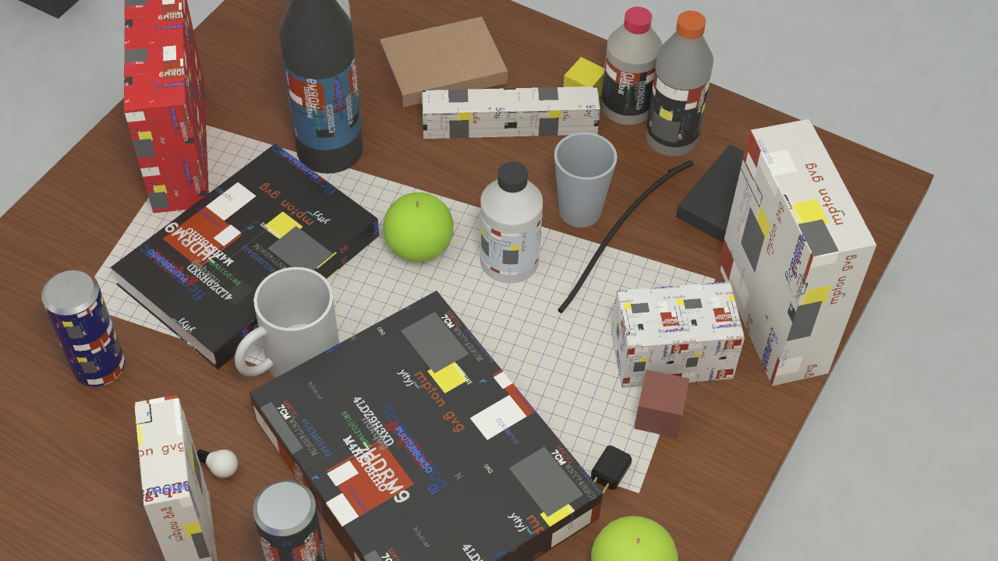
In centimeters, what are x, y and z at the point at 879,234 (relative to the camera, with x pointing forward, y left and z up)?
(155.9, -41.9, 5.1)

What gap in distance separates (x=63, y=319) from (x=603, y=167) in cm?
58.2

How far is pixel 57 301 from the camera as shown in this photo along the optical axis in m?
1.323

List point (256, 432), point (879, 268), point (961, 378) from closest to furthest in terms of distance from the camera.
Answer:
point (256, 432) → point (879, 268) → point (961, 378)

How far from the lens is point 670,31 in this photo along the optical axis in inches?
103.82

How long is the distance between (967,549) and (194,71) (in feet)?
4.140

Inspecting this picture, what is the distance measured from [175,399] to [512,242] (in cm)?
40.4

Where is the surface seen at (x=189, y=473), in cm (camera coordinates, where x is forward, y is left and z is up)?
(118.4, 25.9, -16.1)

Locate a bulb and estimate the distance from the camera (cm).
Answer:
(219, 462), 134.8 cm

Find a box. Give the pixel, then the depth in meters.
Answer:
(794, 251), 1.307 meters

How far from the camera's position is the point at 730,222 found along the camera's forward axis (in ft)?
4.793

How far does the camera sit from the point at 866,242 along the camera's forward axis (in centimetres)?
127.6

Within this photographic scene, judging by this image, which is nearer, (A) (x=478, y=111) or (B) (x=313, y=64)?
(B) (x=313, y=64)

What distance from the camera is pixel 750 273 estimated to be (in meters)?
1.434

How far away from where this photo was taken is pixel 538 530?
1281 mm

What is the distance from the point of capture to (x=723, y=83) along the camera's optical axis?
8.396 ft

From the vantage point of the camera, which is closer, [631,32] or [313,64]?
[313,64]

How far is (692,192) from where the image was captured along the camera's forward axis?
1561mm

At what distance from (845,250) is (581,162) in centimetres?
36.6
